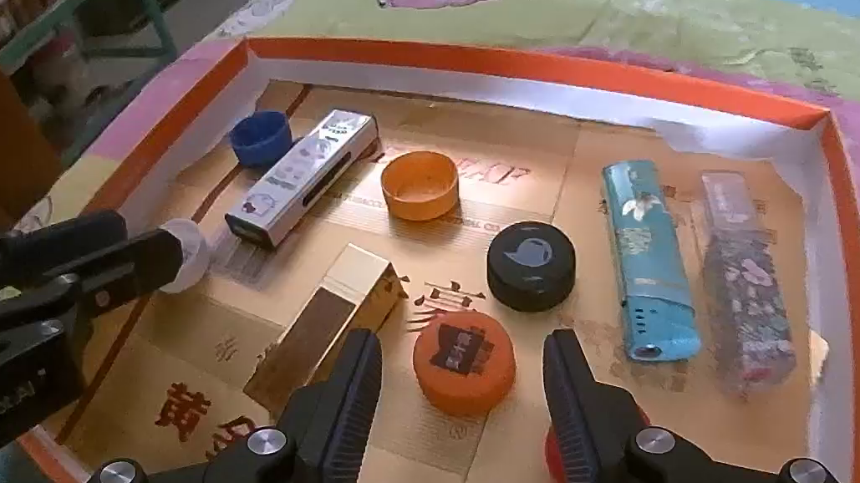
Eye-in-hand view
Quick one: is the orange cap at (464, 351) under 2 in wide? Yep.
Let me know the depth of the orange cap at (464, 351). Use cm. 14.5 cm.
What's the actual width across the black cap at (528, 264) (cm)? 2.8 cm.
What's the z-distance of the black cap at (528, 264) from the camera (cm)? 16.3 cm.
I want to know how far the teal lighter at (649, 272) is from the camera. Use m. 0.158 m.
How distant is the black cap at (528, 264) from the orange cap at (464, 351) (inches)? 1.4 in.
